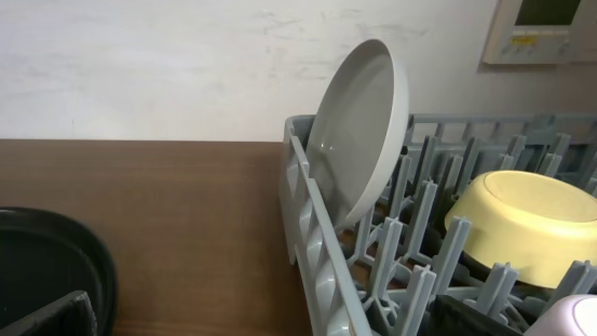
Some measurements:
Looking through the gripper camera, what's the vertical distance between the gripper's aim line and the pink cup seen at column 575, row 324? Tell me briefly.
About 2 inches down.

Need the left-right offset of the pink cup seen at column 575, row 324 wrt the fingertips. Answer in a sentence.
It comes to 6 inches right.

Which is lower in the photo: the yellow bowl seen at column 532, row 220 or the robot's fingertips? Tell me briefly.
The robot's fingertips are lower in the photo.

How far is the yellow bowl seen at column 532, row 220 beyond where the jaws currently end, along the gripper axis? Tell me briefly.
About 6 inches.

